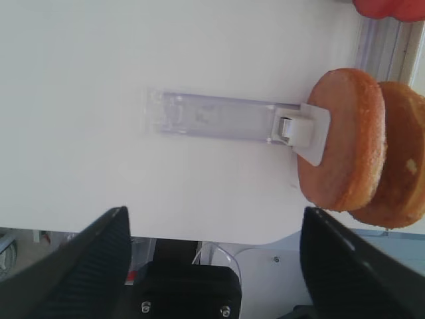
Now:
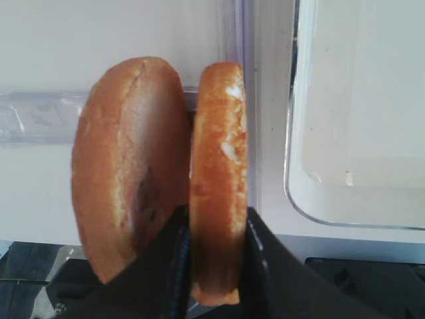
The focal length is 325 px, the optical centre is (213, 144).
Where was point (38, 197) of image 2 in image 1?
[165, 186]
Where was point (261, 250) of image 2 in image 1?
on the gripper
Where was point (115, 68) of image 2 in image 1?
[343, 68]
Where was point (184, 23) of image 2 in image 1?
[330, 62]
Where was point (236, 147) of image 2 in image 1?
out of view
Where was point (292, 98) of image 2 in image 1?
hidden
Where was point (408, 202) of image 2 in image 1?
out of view
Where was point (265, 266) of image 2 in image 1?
on the gripper
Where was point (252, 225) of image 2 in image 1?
on the gripper
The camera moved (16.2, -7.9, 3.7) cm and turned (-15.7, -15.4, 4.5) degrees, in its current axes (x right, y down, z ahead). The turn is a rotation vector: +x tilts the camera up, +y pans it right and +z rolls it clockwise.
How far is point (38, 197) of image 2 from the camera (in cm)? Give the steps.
Same point in image 1: (165, 186)
Lens distortion: small
Corrected for the turn = (165, 186) rotated by (15.7, 15.4, -4.5) degrees = (253, 96)
Shift in x = 253 - 38 = 215 px
Pixels from centre = 253 - 213 = 40 px
Depth = (focal length * move right - pixels from centre * move ahead) / shift = (325 * 16.2 - 40 * 3.7) / 215 = (5265 - 148) / 215 = 5117 / 215 = 23.8 cm
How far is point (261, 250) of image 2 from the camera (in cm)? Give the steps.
Same point in image 1: it moves with the camera, so can't triangulate
Estimated depth ~ 8.6 cm
